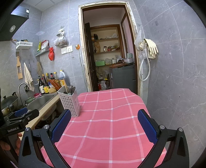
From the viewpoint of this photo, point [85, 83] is 103.8 cm away.
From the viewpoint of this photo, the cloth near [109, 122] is 33.4 cm away.
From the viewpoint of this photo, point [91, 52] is 171.0 cm away.
